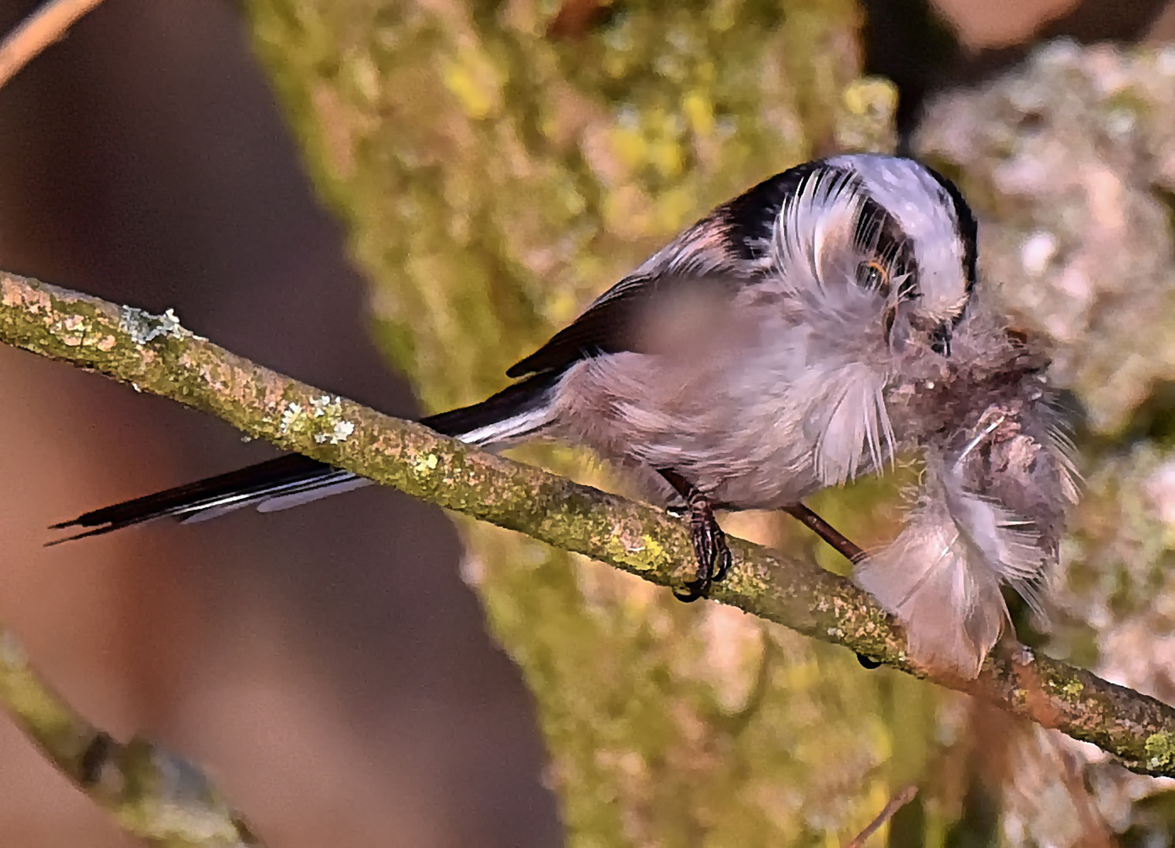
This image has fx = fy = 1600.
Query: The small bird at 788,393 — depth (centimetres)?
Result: around 21.6 centimetres
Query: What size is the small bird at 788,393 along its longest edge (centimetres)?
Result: around 13.6 centimetres
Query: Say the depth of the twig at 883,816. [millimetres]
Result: around 223 millimetres
